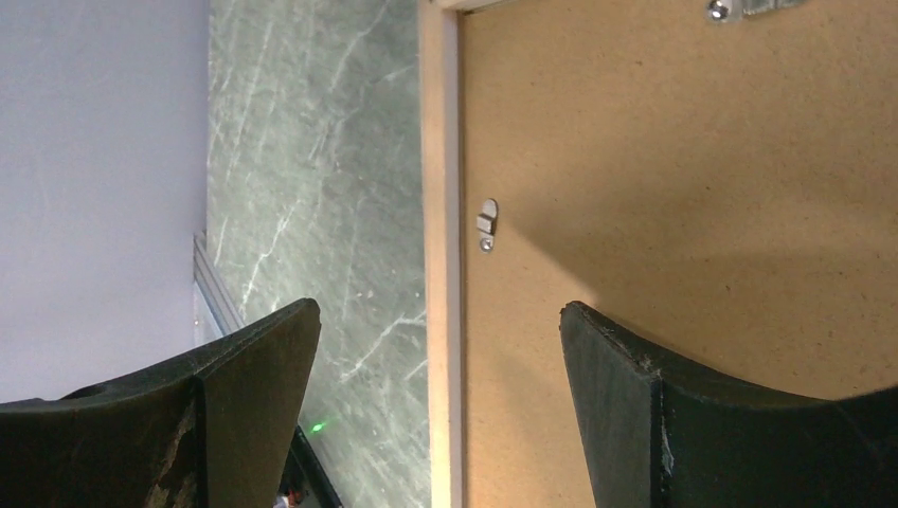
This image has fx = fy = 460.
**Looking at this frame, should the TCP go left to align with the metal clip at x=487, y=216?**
no

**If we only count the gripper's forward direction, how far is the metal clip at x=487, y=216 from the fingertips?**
4.9cm

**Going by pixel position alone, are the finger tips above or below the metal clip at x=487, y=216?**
below

